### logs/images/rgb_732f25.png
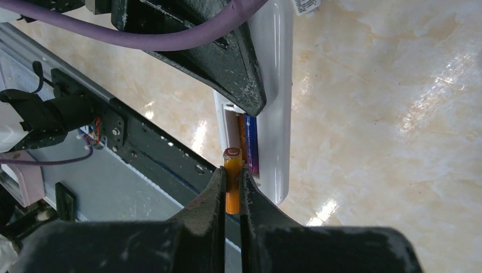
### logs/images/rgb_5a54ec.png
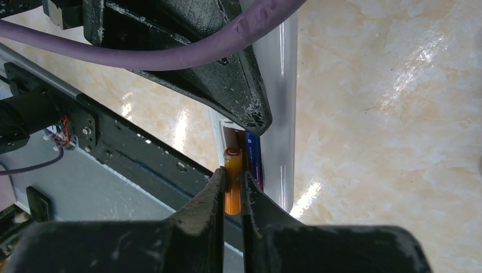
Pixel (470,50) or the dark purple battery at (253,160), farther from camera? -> Pixel (470,50) is farther.
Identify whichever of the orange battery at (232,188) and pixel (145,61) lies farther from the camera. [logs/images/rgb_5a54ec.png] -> The orange battery at (232,188) is further away.
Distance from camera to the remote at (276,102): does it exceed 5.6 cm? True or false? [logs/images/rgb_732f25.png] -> True.
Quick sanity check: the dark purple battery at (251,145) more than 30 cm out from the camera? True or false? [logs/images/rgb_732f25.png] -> False.
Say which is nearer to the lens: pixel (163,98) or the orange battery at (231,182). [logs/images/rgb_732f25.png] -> That's the orange battery at (231,182).
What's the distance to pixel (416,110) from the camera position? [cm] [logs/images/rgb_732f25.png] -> Around 22.8 cm.
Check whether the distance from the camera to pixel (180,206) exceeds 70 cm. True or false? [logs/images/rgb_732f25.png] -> False.
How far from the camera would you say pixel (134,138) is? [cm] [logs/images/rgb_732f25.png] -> Around 45.1 cm.
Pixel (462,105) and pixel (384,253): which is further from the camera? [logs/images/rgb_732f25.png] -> Pixel (462,105) is further away.
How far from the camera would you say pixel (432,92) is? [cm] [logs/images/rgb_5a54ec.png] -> Depth: 20.6 cm.
